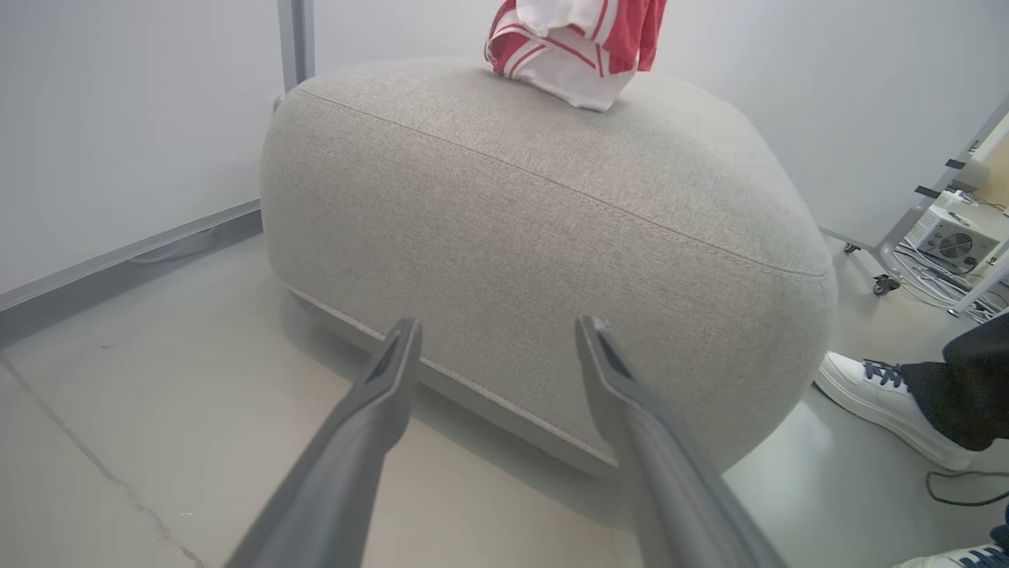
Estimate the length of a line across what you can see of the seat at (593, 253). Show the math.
True size ≈ 51.4 cm
Endpoints: (292, 89), (814, 374)
Size in the image = sqrt((814 - 292)^2 + (374 - 89)^2) = 595 px
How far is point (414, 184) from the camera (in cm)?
31.6
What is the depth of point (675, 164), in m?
0.306
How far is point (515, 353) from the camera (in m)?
0.339
